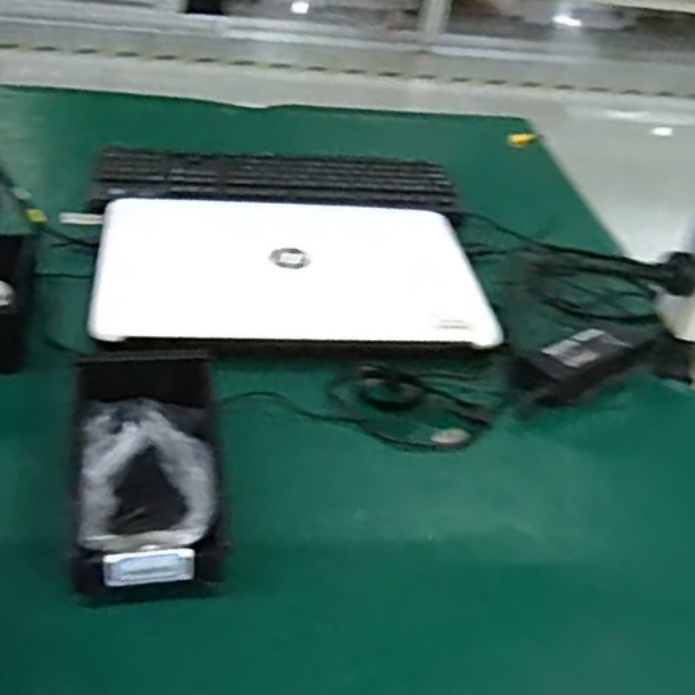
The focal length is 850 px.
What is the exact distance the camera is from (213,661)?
55.2cm

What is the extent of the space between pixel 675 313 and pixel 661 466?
138mm

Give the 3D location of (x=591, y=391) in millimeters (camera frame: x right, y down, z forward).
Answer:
(219, 38, 791)

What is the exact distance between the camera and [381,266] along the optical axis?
0.883 meters

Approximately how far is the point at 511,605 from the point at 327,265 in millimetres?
384

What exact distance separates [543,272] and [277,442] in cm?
37.6

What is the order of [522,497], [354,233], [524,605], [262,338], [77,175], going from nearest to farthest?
[524,605] < [522,497] < [262,338] < [354,233] < [77,175]

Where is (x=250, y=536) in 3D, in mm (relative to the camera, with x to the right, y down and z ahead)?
(-71, 136, 627)

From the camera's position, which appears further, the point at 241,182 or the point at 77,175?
the point at 77,175

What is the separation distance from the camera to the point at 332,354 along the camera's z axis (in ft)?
2.594

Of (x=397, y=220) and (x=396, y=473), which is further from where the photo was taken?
(x=397, y=220)

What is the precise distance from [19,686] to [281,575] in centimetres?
18.1

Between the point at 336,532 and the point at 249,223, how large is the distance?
39.5cm

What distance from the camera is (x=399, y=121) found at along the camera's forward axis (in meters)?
1.245

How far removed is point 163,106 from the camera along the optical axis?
1.204 metres

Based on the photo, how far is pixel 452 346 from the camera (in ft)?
2.700

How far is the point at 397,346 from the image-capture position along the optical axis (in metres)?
0.816

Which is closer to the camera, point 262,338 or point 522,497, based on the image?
point 522,497

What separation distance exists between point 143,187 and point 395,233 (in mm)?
297

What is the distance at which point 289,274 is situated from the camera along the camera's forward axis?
86.0cm

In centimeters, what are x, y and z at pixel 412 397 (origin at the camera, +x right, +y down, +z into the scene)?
(5.6, 4.3, 76.1)

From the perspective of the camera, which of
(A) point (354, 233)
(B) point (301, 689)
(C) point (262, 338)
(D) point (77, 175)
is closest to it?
(B) point (301, 689)

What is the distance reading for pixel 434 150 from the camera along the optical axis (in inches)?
47.52
